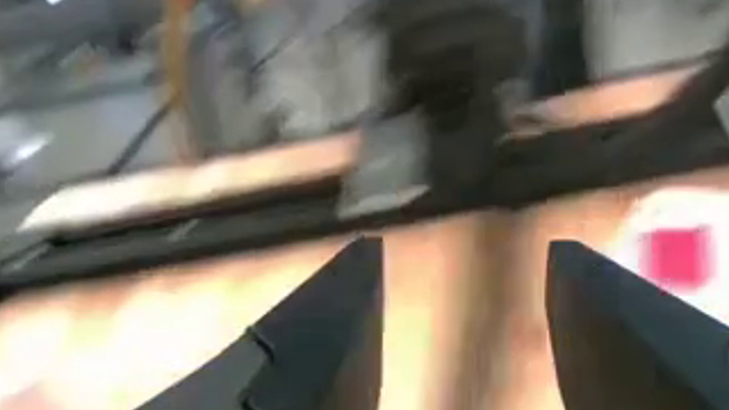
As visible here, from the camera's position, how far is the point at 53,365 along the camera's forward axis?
1.585ft

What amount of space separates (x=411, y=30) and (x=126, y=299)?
0.271 metres

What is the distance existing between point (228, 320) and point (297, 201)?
11.7 cm

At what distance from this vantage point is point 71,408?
1.444 feet

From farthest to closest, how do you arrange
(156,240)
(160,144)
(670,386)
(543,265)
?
(160,144), (156,240), (543,265), (670,386)

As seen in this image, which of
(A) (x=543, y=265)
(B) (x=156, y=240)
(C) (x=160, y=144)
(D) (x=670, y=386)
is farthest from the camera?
(C) (x=160, y=144)

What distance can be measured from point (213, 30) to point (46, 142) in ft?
4.133

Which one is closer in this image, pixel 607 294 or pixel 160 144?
pixel 607 294

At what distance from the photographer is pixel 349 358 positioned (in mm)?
74

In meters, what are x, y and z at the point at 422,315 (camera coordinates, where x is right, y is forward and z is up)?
(0.034, 0.433, -0.063)

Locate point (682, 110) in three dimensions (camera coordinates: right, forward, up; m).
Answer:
(0.214, 0.481, 0.063)

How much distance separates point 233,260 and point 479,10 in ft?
0.808

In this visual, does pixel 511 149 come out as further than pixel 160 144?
No

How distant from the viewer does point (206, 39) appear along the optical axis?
90.64 inches

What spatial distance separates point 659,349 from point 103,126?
3359 millimetres

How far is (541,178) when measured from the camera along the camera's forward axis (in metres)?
0.505

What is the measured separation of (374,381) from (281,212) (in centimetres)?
46.4

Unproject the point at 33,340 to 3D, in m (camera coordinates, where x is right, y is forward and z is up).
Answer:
(-0.221, 0.513, -0.090)

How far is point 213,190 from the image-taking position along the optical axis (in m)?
0.623

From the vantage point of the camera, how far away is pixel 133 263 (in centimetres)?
55.4

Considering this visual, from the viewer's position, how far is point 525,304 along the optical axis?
16.55 inches

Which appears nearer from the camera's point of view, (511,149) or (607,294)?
(607,294)

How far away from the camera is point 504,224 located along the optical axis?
494mm
